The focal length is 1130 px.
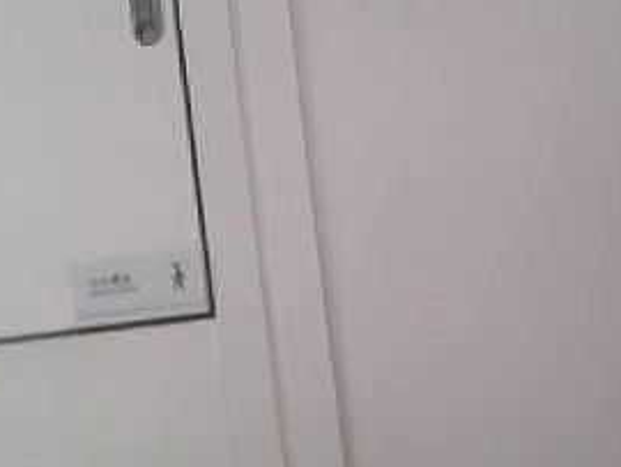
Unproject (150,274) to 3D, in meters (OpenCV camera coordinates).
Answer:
(-0.175, 0.046, 1.244)

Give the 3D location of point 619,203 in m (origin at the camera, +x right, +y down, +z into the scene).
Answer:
(0.310, -0.030, 1.135)

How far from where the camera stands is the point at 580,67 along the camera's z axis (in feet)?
3.78

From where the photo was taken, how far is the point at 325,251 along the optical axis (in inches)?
47.22

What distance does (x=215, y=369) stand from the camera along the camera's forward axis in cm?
122.2

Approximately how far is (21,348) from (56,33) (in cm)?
35.3

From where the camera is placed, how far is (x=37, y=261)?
4.185 ft

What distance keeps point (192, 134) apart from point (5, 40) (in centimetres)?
24.4

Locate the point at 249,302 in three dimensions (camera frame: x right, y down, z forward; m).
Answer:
(-0.066, 0.074, 1.217)

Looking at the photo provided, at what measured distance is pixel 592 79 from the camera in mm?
1148

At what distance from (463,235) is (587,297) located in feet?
0.46

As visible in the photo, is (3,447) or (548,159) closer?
(548,159)

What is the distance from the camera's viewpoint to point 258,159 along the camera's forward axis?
4.008 feet

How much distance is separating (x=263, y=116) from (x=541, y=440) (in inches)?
17.66

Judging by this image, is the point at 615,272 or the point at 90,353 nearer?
the point at 615,272

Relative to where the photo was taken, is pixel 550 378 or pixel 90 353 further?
pixel 90 353

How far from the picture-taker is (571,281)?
1141 millimetres

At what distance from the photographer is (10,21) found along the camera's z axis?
129.9 centimetres

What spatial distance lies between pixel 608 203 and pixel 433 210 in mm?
176

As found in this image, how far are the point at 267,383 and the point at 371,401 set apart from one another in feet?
0.38

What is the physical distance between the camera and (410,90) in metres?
1.19
